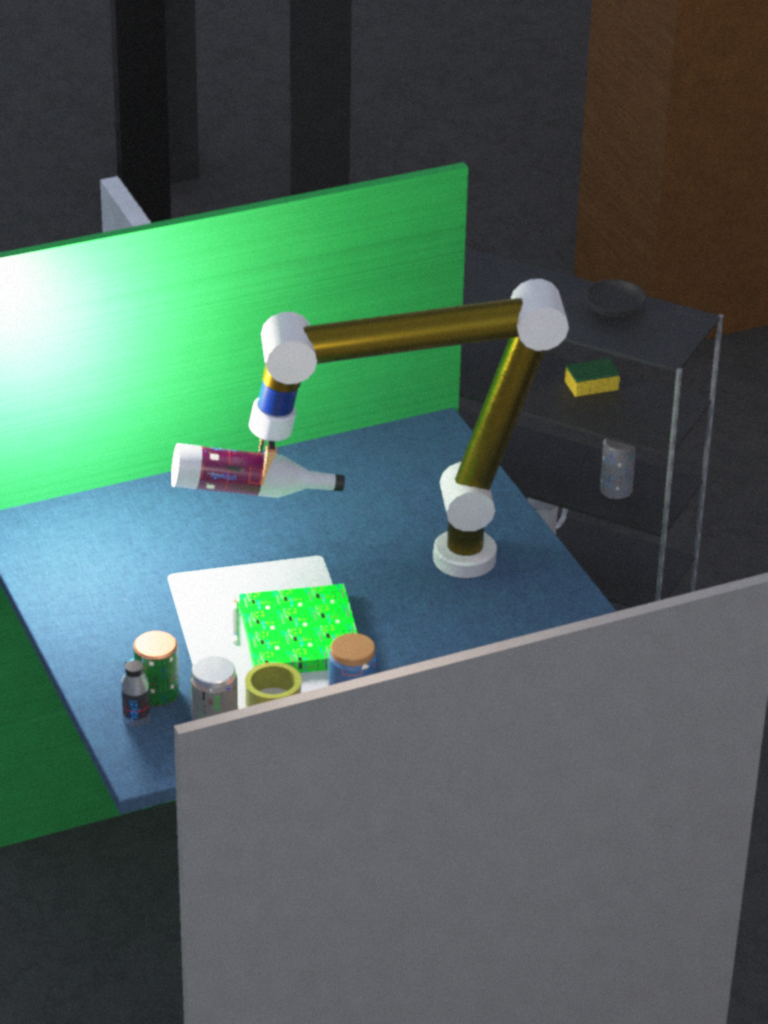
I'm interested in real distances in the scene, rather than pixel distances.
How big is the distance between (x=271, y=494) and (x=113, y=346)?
0.437 m

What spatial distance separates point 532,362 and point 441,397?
0.672 meters

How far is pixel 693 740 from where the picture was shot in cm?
452.1

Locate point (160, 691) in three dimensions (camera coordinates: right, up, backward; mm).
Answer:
(-377, -303, -4733)

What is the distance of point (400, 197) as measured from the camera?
5.182 m

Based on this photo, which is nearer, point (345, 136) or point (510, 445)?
point (510, 445)

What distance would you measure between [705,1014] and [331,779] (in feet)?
3.488

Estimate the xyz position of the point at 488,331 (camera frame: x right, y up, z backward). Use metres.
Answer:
(0.178, 0.307, -4.779)

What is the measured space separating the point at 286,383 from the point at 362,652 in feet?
1.578

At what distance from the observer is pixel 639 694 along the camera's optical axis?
4410mm

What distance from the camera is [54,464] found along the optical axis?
5201mm

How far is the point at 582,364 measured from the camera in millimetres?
5641

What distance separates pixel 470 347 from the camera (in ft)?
18.900

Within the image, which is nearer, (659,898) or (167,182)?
(659,898)

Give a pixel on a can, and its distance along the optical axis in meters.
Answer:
[159, 666], 4.701 meters

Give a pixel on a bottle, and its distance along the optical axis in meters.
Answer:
[245,473], 4.902 meters

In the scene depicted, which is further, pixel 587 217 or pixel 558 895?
pixel 587 217

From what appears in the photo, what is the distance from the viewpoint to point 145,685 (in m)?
4.674

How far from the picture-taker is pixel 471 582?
5.053m
